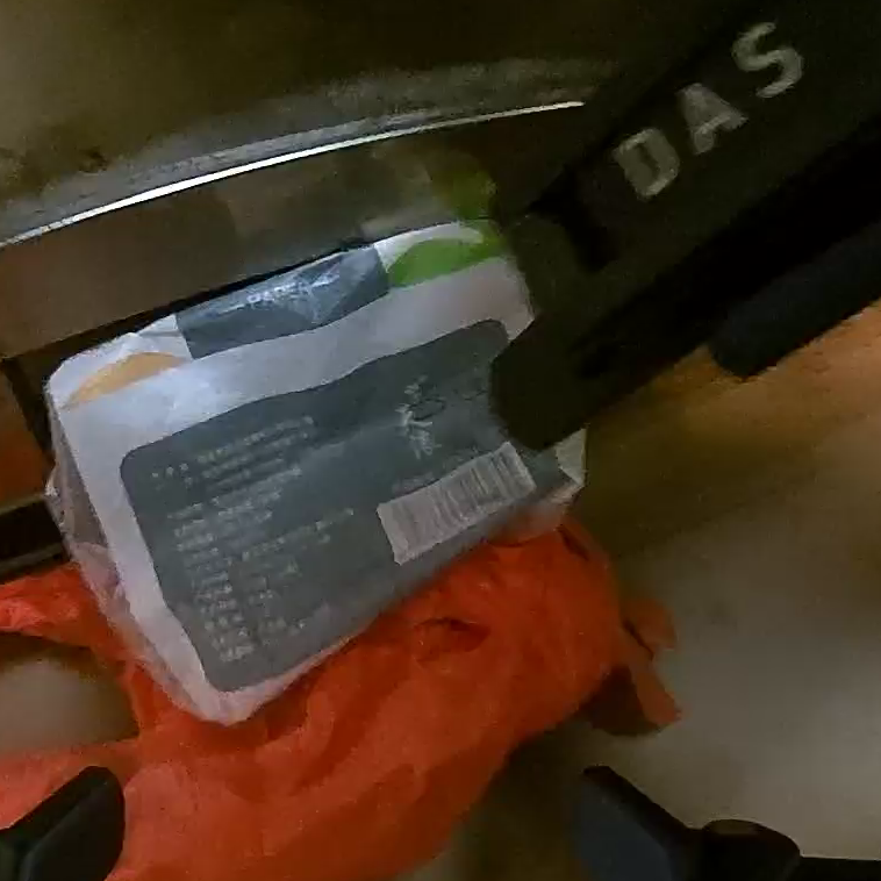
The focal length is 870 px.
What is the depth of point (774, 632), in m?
0.222
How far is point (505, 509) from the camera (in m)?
0.172
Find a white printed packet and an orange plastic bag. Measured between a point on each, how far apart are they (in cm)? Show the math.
White printed packet: pixel (310, 485), depth ≈ 16.9 cm
Orange plastic bag: pixel (310, 778), depth ≈ 16.4 cm
Gap in the image plane ≈ 5.7 cm
Depth gap = 16.9 - 16.4 = 0.5 cm
Straight-line distance = √(gap in the image plane² + depth gap²) = √(5.7² + 0.5²) = 5.7 cm
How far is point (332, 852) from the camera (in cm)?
16.4
